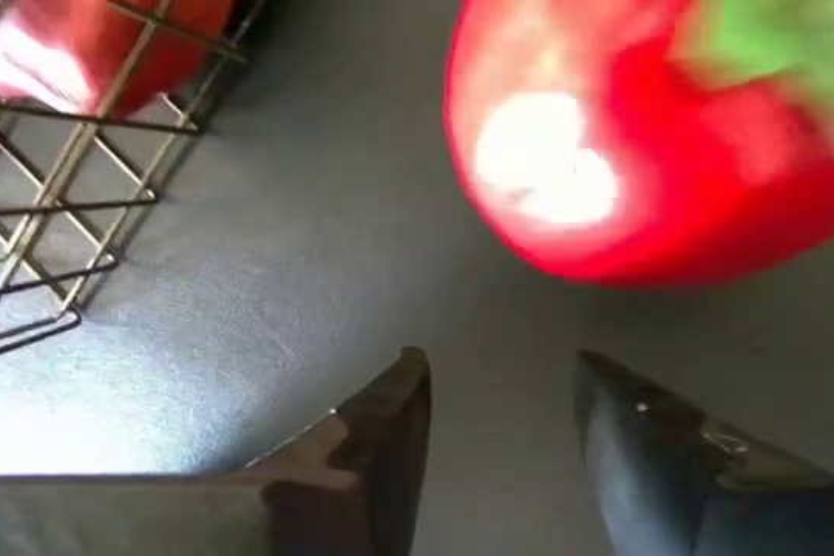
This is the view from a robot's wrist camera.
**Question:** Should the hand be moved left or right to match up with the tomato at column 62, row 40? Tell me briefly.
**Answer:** Hmm, left.

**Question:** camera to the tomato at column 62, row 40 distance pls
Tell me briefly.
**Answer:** It's 3.8 inches away.

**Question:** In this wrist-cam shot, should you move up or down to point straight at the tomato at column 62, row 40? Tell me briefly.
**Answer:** Move up in the image.

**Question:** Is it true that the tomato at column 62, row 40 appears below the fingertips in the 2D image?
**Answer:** No.

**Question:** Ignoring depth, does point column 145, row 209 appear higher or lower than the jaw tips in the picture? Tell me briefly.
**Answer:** Point column 145, row 209 is higher in the picture.

